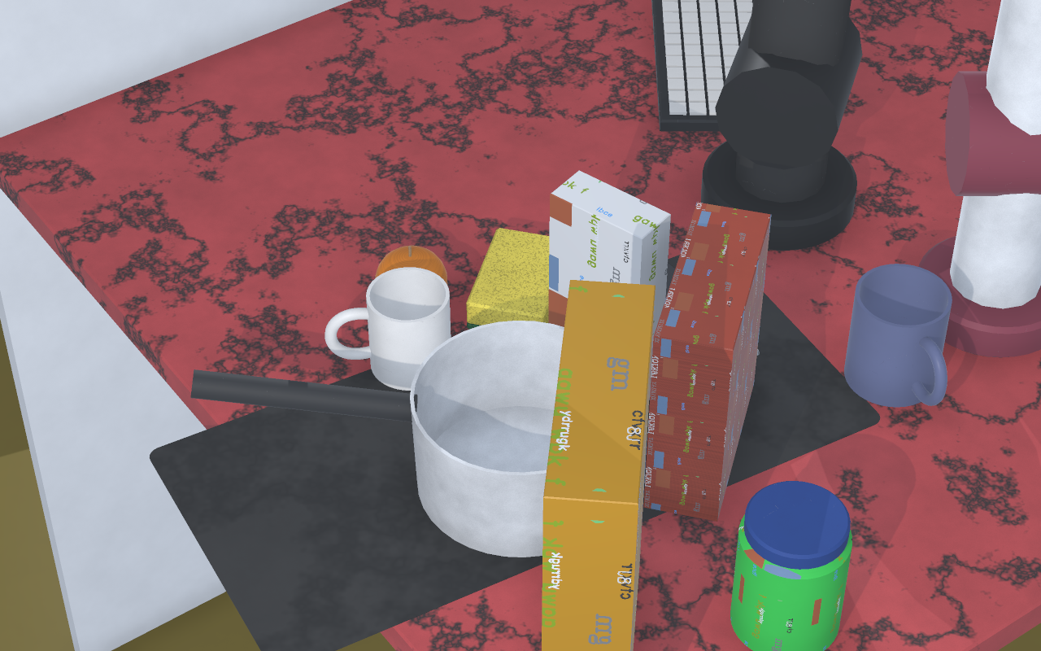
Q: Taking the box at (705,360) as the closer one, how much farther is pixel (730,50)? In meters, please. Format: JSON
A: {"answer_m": 0.55}
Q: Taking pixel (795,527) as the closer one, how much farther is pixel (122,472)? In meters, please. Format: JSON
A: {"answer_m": 0.89}
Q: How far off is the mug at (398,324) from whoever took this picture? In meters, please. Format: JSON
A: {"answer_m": 1.73}
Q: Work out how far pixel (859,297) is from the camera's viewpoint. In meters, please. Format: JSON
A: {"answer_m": 1.73}
